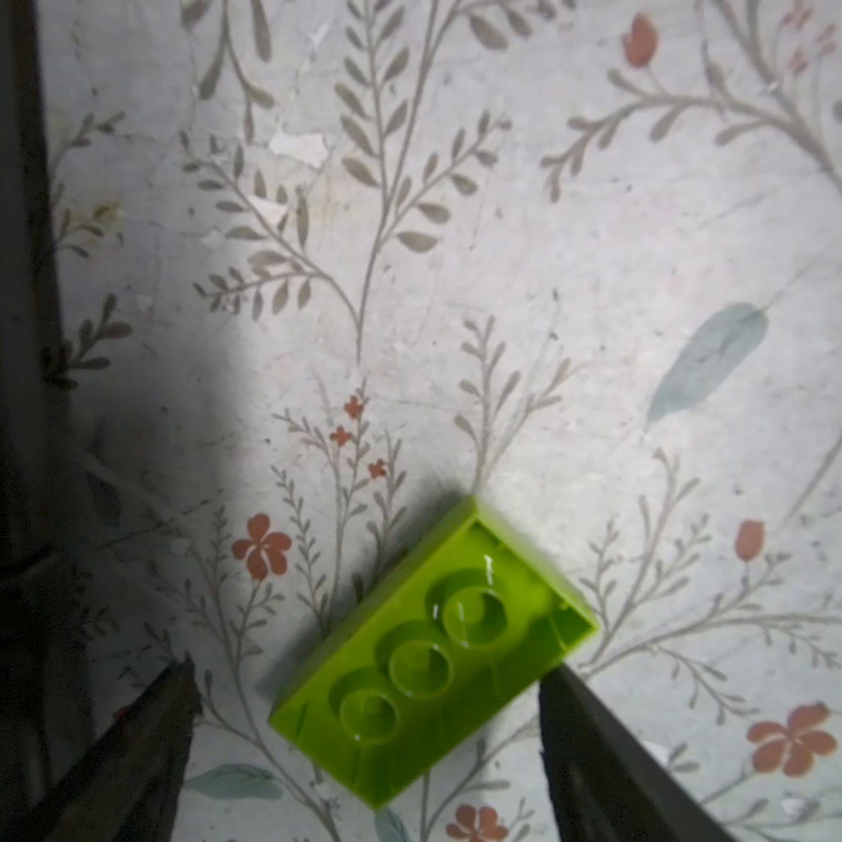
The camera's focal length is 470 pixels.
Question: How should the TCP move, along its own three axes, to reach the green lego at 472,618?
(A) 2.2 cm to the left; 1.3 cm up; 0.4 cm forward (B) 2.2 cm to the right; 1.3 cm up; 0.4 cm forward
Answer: (B)

